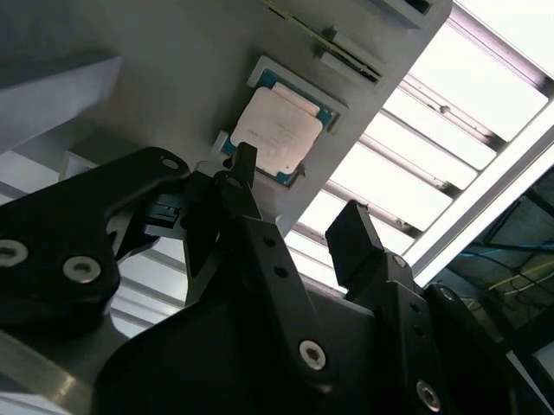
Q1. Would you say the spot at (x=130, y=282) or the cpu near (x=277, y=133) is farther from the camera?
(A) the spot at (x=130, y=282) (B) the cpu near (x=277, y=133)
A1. (A)

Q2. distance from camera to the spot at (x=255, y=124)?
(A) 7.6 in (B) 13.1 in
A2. (A)

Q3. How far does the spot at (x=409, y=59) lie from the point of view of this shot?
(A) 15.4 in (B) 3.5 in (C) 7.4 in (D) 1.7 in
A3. (C)

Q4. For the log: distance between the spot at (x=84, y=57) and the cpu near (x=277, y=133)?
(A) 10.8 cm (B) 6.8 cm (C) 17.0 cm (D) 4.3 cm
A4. (A)

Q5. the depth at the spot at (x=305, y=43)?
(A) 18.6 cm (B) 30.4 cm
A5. (A)

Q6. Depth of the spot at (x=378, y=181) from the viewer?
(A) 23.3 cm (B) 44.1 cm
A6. (A)

